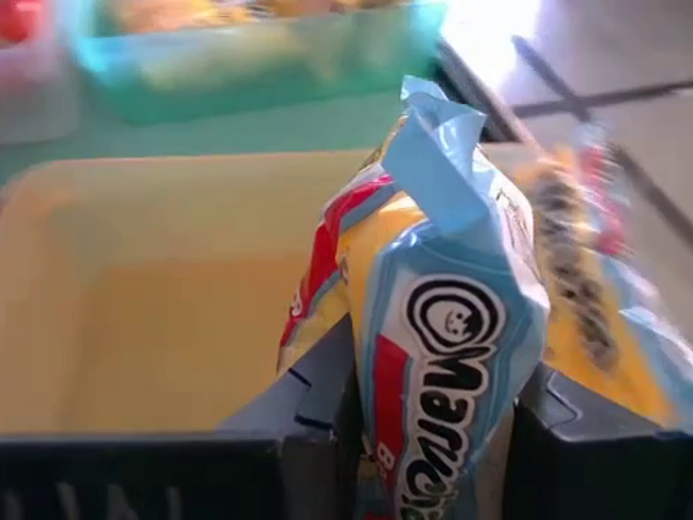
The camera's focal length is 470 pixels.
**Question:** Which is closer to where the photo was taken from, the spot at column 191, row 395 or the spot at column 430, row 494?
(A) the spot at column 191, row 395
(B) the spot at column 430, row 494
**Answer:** B

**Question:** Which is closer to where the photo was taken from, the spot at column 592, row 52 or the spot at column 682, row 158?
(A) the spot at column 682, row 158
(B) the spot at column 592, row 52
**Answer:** A

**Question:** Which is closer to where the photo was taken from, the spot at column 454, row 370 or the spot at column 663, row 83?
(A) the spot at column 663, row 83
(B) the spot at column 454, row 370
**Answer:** B

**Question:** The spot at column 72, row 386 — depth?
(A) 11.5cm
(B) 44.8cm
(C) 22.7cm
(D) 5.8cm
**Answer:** C

